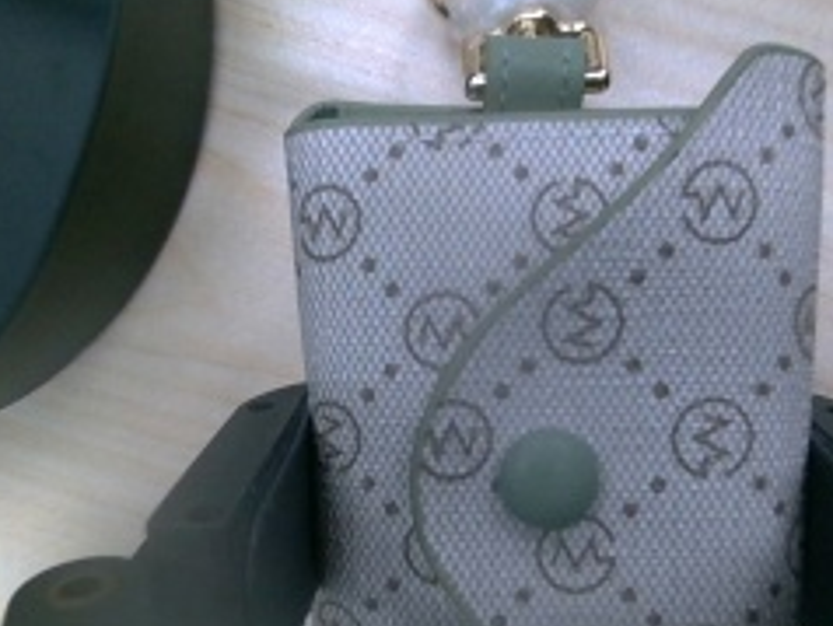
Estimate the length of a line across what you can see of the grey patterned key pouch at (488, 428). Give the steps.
Actual span ≈ 5.3 cm
Opposite edges: (316, 428), (806, 428)
Apparent span = 806 − 316 = 490 px
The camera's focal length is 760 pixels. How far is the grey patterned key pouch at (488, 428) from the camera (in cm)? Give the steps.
Depth = focal length × actual span / apparent span = 760 × 5.3 / 490 = 8.2 cm
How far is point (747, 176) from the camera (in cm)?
7.4
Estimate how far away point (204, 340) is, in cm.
13.3
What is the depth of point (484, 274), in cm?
7.8
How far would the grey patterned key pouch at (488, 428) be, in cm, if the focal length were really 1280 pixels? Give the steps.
Depth = focal length × actual span / apparent span = 1280 × 5.3 / 490 = 13.8 cm
